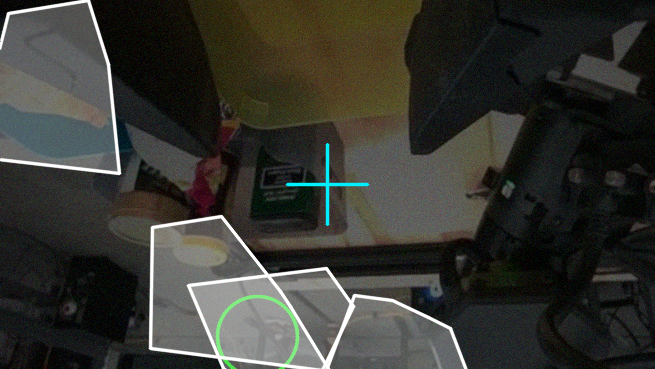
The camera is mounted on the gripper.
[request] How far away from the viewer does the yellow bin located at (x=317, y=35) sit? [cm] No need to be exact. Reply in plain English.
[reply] The camera is separated from the yellow bin located at (x=317, y=35) by 38cm.
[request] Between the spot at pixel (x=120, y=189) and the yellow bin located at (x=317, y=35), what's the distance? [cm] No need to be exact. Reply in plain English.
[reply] The distance of the spot at pixel (x=120, y=189) from the yellow bin located at (x=317, y=35) is about 20cm.
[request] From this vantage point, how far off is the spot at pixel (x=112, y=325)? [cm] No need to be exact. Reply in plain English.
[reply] From the viewpoint of this photo, the spot at pixel (x=112, y=325) is 354cm away.
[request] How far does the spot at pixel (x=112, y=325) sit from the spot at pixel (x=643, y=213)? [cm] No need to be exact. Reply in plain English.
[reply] The actual distance between the spot at pixel (x=643, y=213) and the spot at pixel (x=112, y=325) is close to 383cm.
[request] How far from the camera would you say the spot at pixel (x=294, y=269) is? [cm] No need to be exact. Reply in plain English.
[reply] The spot at pixel (x=294, y=269) is at a depth of 81cm.
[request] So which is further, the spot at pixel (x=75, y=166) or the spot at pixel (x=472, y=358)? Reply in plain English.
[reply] Between the spot at pixel (x=75, y=166) and the spot at pixel (x=472, y=358), the more distant from the lens is the spot at pixel (x=75, y=166).
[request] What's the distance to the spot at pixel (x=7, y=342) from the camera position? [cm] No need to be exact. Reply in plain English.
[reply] From where the picture was taken, the spot at pixel (x=7, y=342) is about 340cm away.
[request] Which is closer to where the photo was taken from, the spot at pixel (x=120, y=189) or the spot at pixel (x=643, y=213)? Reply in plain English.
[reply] Of the spot at pixel (x=120, y=189) and the spot at pixel (x=643, y=213), the one in front from the camera's view is the spot at pixel (x=643, y=213).
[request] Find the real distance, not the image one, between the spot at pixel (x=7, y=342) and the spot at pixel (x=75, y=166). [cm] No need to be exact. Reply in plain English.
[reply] In the real scene, the spot at pixel (x=7, y=342) and the spot at pixel (x=75, y=166) are separated by 172cm, point to point.
